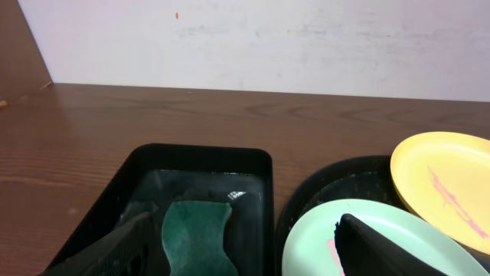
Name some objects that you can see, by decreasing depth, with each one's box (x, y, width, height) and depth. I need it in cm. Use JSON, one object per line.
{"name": "black round tray", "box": [276, 156, 131, 119], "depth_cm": 35.1}
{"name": "black rectangular tray", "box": [47, 144, 227, 132], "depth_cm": 34.9}
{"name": "yellow plate", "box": [390, 132, 100, 123], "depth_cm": 32.6}
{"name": "mint green plate", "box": [282, 199, 206, 77], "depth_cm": 25.2}
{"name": "green sponge", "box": [162, 201, 76, 75], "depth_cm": 24.2}

